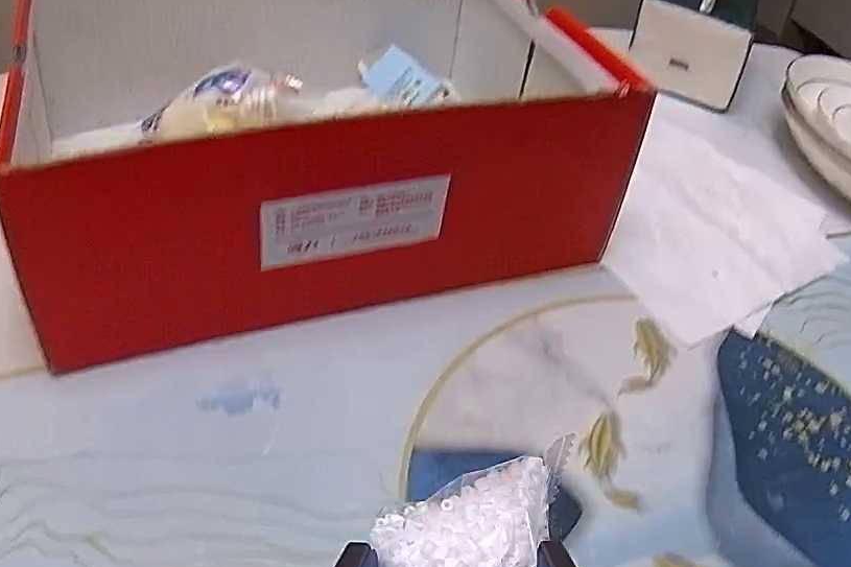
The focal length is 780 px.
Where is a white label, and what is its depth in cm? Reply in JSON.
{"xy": [307, 228], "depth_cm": 31.0}
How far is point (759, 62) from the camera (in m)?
0.639
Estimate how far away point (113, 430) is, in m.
0.303
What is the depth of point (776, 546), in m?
0.304
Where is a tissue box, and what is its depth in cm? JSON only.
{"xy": [690, 53], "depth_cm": 52.8}
